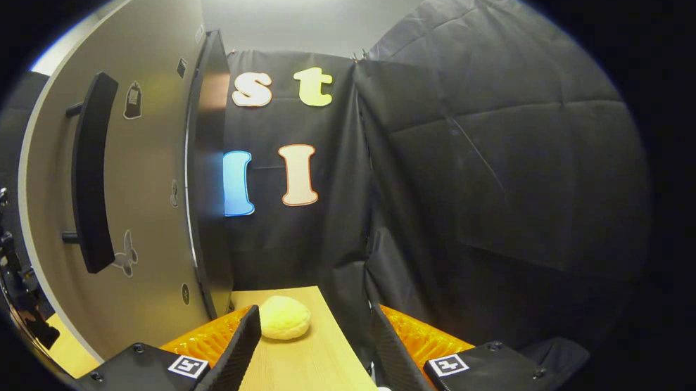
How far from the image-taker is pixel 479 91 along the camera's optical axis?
439 mm

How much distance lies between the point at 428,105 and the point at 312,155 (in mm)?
565

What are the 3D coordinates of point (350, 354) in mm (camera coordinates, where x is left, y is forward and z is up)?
(-26, 428, -445)

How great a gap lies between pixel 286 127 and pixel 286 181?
0.281 metres

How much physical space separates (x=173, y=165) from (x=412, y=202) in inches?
28.74

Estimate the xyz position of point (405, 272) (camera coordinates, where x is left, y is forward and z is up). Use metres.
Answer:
(-0.252, 0.883, -0.362)

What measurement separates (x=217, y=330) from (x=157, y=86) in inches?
12.34

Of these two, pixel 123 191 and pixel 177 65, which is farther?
pixel 177 65

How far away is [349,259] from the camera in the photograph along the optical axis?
40.26 inches

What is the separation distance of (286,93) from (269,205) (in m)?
0.614

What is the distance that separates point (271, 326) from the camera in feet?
1.541

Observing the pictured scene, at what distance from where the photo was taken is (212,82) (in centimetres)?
41.1

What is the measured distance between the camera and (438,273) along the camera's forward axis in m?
0.657

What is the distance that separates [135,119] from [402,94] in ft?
2.601

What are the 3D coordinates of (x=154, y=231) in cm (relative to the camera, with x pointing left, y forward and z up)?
(23.0, 19.2, -4.4)

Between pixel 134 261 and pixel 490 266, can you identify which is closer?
pixel 134 261

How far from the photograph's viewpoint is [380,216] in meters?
1.019

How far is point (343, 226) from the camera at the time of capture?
102.2cm

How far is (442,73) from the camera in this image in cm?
53.7

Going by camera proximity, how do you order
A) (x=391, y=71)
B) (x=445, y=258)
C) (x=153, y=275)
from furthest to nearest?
(x=391, y=71), (x=445, y=258), (x=153, y=275)

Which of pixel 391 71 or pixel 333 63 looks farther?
pixel 333 63

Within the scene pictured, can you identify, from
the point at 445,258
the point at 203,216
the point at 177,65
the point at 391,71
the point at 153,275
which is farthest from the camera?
the point at 391,71

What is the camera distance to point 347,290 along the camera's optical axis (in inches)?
39.08
